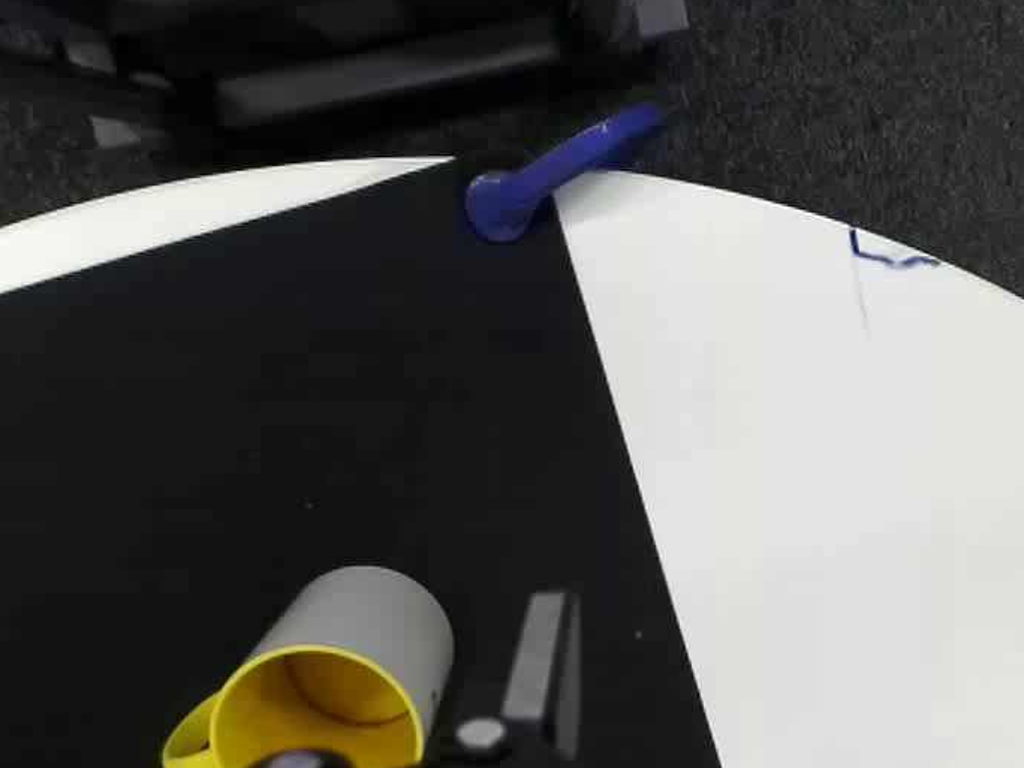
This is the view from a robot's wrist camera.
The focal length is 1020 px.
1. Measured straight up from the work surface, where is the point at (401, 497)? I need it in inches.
0.0 inches.
